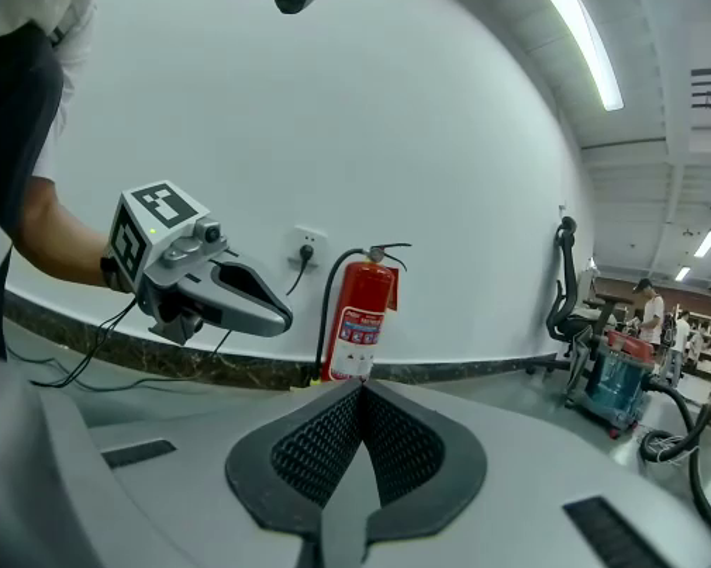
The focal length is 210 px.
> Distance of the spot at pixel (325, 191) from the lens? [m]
0.540 metres
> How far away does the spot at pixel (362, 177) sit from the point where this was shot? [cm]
57.3 centimetres
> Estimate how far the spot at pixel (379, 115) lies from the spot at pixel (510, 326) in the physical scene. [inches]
49.3 inches
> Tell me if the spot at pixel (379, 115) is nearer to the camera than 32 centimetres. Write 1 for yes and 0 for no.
0
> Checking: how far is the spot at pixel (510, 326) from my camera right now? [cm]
106.4 centimetres
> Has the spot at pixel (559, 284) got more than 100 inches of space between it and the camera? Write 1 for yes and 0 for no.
0
